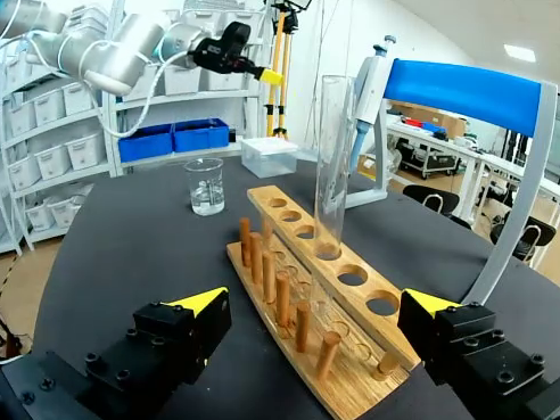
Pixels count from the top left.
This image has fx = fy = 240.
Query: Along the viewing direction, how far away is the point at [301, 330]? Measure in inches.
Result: 6.1 inches
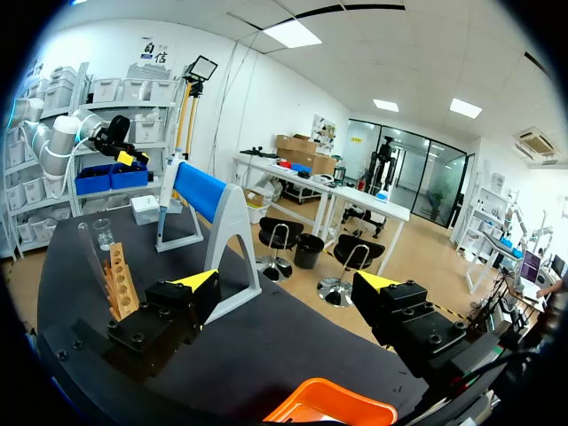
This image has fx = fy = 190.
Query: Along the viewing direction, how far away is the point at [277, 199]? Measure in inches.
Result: 131.1 inches
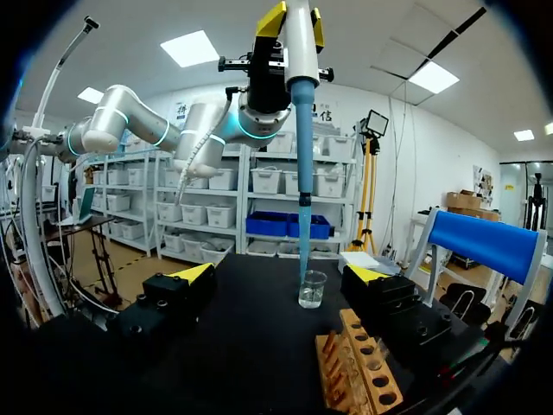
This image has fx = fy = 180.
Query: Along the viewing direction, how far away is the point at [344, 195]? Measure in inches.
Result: 84.8 inches
